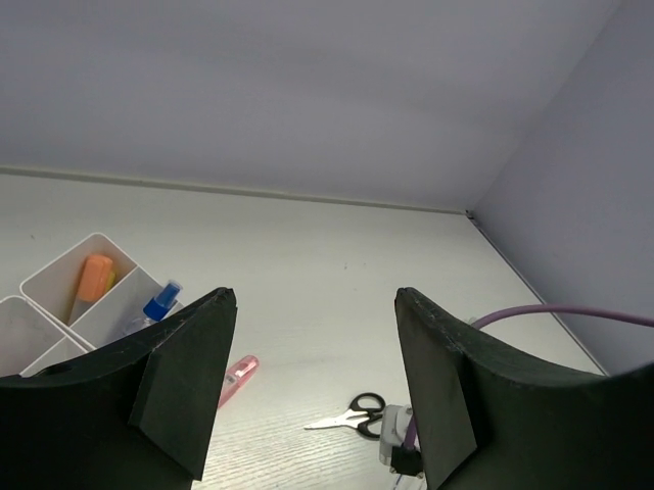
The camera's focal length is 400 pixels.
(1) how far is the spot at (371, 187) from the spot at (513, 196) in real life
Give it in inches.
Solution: 14.7 in
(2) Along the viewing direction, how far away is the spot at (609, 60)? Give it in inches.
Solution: 31.7 in
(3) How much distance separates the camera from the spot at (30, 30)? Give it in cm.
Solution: 51.3 cm
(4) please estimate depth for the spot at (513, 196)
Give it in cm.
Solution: 99.5 cm
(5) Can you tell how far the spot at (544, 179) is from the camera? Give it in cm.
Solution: 92.4 cm
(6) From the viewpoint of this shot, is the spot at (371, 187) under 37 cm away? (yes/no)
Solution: no
